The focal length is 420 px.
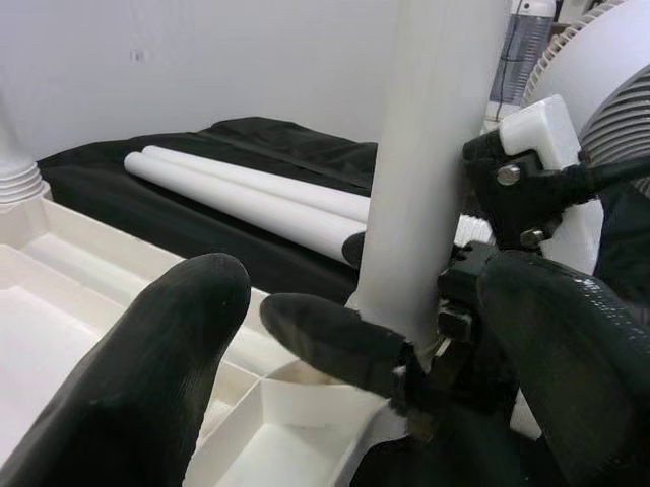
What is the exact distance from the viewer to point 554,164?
145mm

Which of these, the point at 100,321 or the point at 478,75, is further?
the point at 100,321

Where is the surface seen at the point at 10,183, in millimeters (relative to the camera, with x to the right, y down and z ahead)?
(-246, -44, 318)

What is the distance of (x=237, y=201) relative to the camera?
39.8 cm

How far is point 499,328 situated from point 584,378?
0.023 m

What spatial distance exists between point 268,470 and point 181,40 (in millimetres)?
532

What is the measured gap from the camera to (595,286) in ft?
0.242

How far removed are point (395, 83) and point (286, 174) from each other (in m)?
0.353

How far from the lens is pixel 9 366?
227mm

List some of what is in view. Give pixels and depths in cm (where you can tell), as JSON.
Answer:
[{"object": "leg", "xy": [427, 171], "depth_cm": 17.9}, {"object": "white fan", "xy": [599, 61]}]

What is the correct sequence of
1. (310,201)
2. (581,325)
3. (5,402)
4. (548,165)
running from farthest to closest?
(310,201), (5,402), (548,165), (581,325)

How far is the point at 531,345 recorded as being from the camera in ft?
0.260

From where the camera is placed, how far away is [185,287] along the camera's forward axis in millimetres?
74

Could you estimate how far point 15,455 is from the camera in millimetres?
55

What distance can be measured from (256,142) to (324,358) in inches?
20.61

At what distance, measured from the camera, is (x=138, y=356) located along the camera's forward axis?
2.38 inches

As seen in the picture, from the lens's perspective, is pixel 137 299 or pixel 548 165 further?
pixel 548 165

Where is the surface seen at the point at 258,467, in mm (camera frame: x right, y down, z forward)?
(-32, 101, 185)
